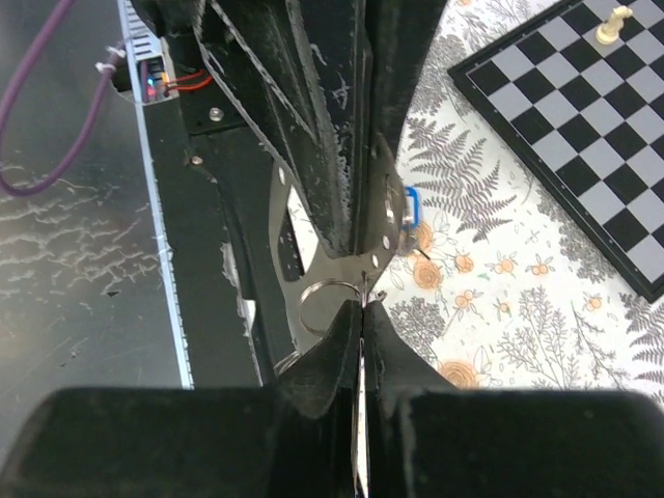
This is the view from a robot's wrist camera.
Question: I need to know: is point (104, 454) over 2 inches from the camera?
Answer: no

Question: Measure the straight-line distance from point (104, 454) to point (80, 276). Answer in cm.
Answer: about 46.9 centimeters

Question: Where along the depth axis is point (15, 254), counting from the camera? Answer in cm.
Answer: about 45.3 centimeters

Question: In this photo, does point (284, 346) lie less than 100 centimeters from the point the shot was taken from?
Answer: yes

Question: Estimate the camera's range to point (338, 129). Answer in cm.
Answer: about 11.2 centimeters

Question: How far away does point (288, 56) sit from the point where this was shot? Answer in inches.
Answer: about 4.6 inches

